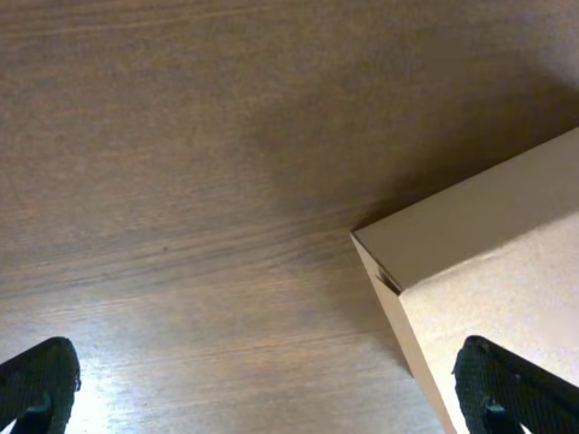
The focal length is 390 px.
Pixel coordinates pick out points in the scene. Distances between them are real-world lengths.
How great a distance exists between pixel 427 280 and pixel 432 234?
46mm

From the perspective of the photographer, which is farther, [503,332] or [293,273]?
[293,273]

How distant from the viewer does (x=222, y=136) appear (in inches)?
10.20

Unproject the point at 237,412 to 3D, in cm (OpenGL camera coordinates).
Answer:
(-4.1, -15.3, -30.2)

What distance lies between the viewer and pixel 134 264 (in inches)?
10.77

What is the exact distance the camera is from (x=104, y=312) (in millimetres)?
279

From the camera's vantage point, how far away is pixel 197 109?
0.835 feet

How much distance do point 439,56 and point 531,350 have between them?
182 millimetres

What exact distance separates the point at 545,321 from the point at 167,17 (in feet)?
0.882

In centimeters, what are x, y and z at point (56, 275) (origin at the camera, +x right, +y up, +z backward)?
(-16.8, -4.2, -27.2)

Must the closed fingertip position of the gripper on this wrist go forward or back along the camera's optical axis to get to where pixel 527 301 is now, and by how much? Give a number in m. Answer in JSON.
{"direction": "forward", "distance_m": 0.090}

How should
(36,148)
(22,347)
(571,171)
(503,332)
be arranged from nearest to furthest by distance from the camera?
(503,332)
(571,171)
(36,148)
(22,347)

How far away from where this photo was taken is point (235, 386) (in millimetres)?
297

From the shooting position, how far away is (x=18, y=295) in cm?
27.3

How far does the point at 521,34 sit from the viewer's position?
0.845ft

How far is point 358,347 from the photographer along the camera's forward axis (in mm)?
296

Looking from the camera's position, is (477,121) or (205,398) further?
(205,398)

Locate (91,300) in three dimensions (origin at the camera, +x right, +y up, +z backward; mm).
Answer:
(-145, -61, -277)

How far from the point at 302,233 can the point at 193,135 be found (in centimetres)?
9.9

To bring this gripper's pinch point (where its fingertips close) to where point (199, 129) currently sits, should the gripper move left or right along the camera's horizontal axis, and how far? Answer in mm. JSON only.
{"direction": "left", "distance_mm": 54}

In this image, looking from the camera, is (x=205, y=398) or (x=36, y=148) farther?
(x=205, y=398)

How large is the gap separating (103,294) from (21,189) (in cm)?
9.1

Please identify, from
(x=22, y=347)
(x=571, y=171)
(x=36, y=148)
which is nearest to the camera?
(x=571, y=171)

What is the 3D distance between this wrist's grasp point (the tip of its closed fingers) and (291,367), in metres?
0.217

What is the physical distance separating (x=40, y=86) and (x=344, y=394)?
0.308m

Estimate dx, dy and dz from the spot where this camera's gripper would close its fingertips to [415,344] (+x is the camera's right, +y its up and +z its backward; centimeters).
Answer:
(7.0, -3.1, -10.7)

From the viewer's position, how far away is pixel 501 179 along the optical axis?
0.816ft
